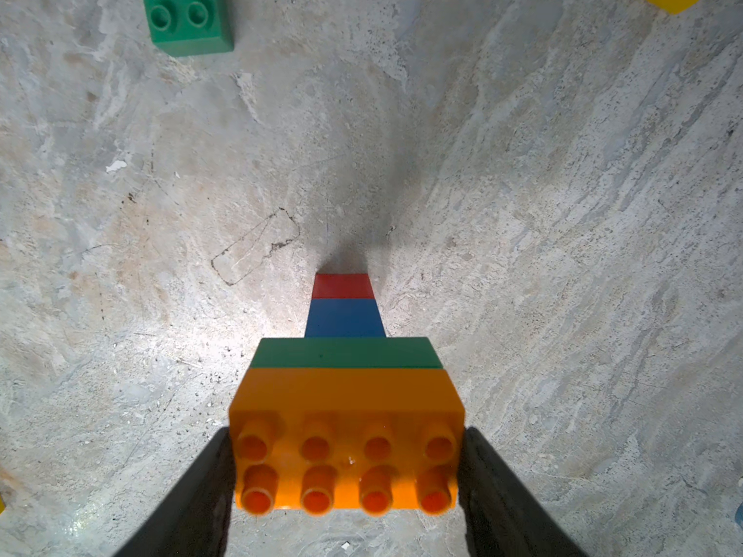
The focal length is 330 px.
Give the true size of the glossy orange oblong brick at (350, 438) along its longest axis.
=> Roughly 5.9 cm.
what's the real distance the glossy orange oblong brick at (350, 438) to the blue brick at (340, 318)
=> Roughly 6.1 cm.
